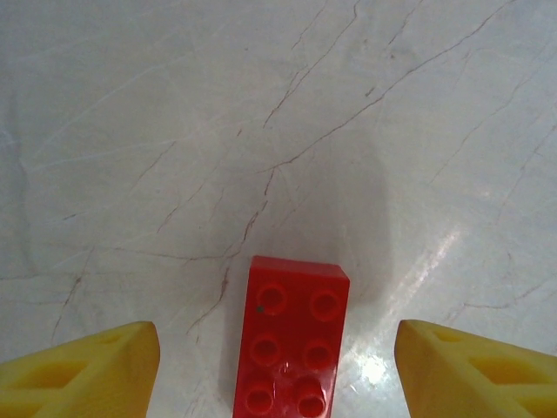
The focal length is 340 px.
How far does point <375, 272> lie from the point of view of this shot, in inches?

About 4.9 inches from the camera.

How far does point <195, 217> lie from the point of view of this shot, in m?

It's 0.122 metres away.

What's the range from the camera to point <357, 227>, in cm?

Around 12.3 centimetres.

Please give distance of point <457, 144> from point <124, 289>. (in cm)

They're about 13.1 centimetres apart.

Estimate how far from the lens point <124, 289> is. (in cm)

Somewhere near 12.5 centimetres.

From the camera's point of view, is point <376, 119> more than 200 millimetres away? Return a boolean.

false

